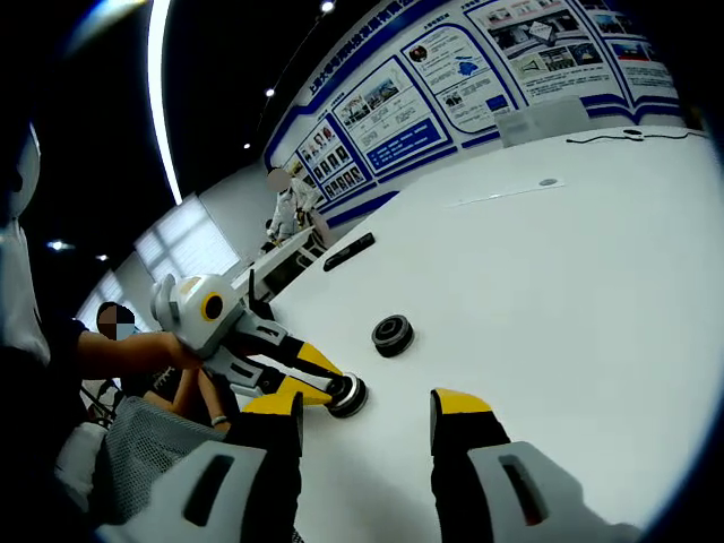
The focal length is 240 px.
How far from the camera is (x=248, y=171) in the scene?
3.944 m

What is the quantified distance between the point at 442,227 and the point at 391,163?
2431 mm

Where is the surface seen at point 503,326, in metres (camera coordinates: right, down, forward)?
(0.120, 0.040, 0.182)

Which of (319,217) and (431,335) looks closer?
(431,335)

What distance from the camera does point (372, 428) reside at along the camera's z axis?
17.1cm

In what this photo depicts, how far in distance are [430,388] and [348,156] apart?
123.68 inches

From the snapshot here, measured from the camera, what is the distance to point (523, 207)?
0.325 metres

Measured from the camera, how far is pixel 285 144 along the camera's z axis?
3.315 metres

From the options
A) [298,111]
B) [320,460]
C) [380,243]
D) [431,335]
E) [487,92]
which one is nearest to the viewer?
[320,460]

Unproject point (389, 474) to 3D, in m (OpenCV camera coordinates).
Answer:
(0.016, 0.136, 0.126)

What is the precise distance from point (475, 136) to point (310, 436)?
2366 millimetres

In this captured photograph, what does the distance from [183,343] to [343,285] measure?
328mm

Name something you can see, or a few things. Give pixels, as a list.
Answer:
- black rubber ring (347, 395)

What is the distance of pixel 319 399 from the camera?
0.618 ft

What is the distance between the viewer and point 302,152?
10.543ft

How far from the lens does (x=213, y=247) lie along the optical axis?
352.9cm

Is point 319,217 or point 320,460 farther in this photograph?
point 319,217

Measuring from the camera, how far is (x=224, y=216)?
3.674 metres
